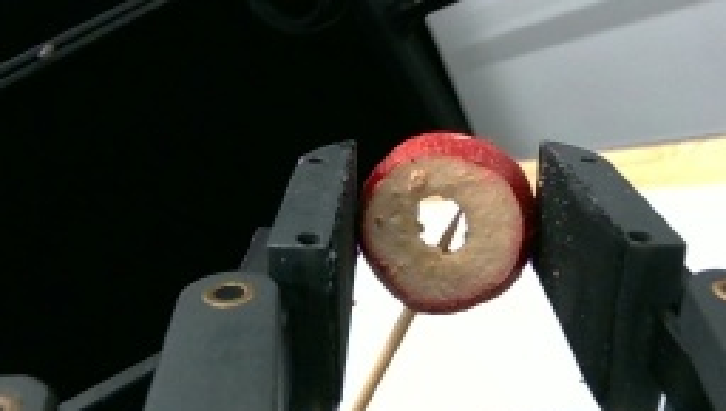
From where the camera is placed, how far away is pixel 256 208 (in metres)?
1.525

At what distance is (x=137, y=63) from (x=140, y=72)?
0.019m

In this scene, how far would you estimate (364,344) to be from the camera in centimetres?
45.6

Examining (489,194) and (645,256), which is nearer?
(645,256)

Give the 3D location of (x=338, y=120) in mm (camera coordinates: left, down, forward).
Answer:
(62, -228, 1639)

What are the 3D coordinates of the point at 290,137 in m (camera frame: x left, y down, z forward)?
(0.181, -0.174, 1.570)

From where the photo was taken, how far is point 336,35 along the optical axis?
1622 mm

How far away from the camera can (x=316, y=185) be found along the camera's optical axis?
91 mm

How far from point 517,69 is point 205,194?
0.909m

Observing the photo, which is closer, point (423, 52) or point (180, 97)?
point (180, 97)

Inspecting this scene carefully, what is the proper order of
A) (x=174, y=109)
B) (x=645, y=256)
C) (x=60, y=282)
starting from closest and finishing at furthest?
(x=645, y=256) → (x=60, y=282) → (x=174, y=109)

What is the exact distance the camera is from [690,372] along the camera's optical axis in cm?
6.5

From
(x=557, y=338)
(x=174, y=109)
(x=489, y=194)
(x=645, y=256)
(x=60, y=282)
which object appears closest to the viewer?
(x=645, y=256)

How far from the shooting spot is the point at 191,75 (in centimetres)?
142.7

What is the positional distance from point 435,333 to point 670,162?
223 mm

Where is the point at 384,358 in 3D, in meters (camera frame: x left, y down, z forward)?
(-0.015, 0.103, 0.425)

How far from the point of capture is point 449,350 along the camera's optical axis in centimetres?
39.2

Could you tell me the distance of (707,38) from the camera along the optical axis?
51.44 inches

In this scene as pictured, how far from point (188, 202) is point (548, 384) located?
122.3 centimetres

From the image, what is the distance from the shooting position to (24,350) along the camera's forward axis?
4.150 ft

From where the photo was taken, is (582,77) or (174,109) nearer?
(174,109)

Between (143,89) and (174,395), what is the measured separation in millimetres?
1418

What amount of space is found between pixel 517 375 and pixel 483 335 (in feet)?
0.163
